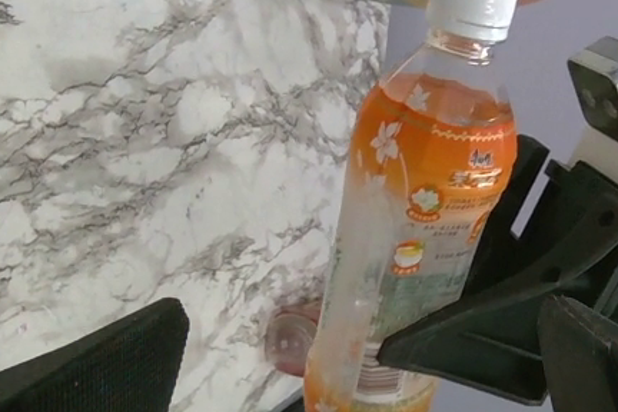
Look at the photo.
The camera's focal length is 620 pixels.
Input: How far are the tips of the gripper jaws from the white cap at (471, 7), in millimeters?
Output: Looks like 117 millimeters.
